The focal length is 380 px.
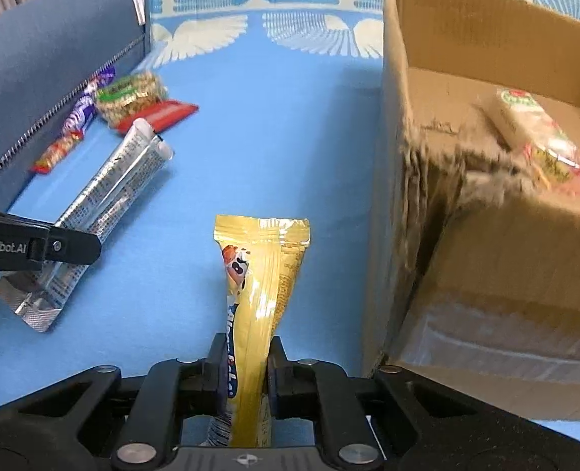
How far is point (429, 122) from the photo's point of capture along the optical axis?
0.291 m

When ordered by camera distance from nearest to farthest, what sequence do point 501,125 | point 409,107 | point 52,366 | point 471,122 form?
point 409,107 < point 52,366 < point 501,125 < point 471,122

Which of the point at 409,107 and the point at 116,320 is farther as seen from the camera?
the point at 116,320

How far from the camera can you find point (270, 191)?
0.281 metres

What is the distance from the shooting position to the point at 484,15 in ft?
0.986

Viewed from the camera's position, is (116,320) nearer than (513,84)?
Yes

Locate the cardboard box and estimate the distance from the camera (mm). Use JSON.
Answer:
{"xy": [504, 219], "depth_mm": 73}

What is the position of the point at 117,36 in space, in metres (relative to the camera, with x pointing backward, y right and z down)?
(-0.467, -0.249, -0.306)

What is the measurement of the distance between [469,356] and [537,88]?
37.4 cm

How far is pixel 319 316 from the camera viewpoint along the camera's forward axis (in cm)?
20.6

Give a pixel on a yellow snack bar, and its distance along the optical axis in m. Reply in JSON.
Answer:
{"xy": [259, 281], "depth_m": 0.131}

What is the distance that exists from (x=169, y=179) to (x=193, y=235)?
7.4 centimetres

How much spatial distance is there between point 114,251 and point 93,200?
0.046 m

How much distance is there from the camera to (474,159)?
0.254ft

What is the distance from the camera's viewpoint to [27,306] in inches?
7.15

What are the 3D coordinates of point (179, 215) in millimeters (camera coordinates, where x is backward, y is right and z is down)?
(-266, -80, -15)

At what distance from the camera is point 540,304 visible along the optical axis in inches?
3.47

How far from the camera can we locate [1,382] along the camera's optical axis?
170 mm

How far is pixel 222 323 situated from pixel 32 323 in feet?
0.387
